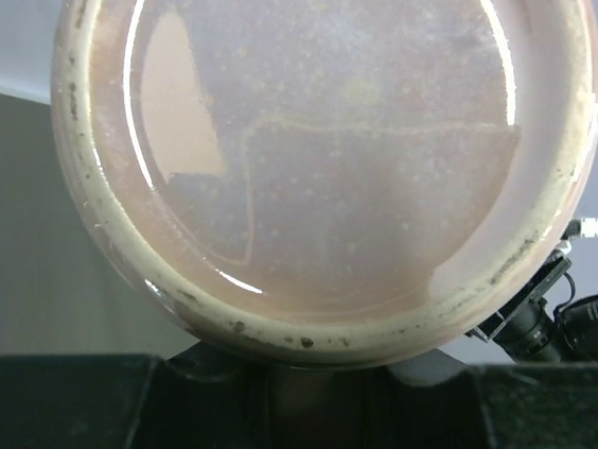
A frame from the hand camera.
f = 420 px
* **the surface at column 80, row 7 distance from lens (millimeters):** 79
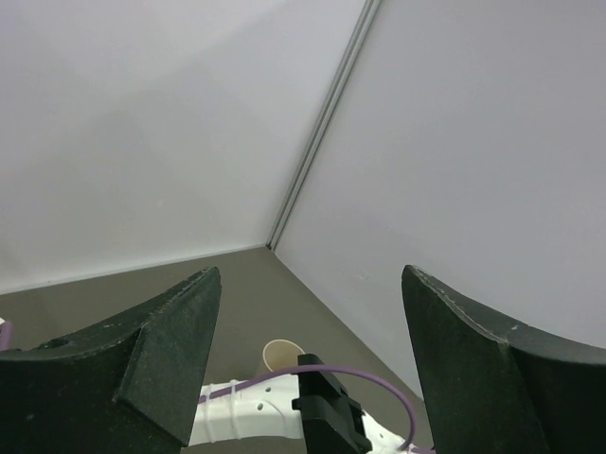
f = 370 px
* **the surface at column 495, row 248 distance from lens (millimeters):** 797
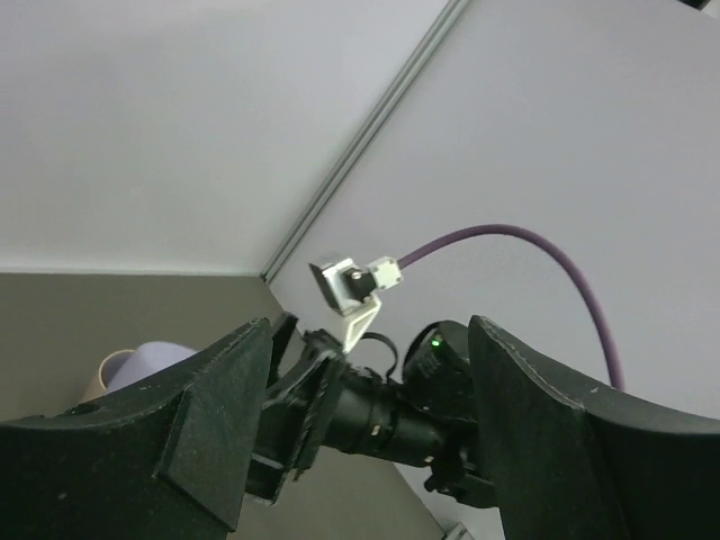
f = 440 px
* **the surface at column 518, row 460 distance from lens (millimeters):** 98
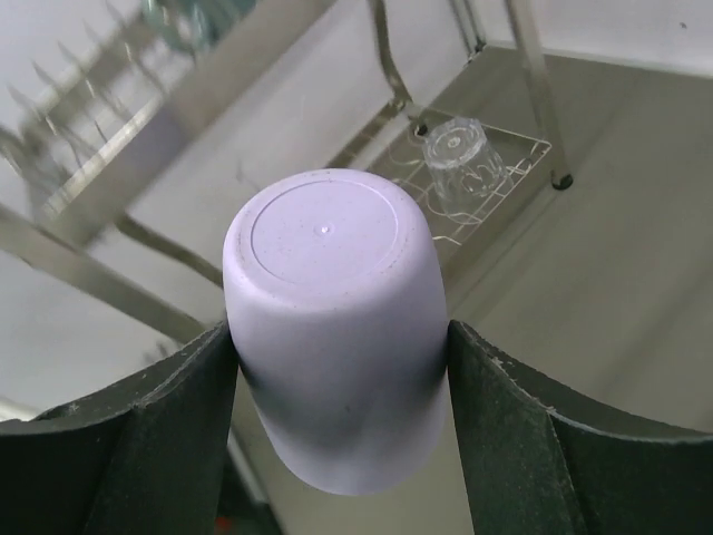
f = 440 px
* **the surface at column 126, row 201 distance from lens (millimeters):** 259
